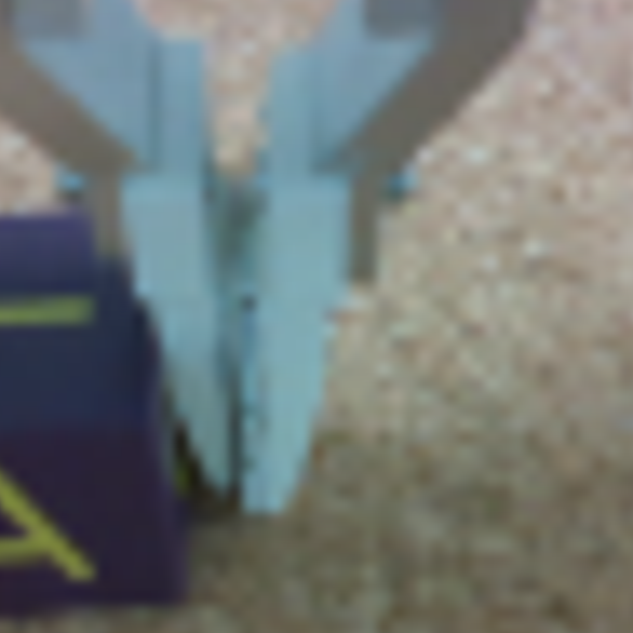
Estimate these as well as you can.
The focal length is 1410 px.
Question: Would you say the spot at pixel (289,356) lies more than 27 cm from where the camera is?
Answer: no

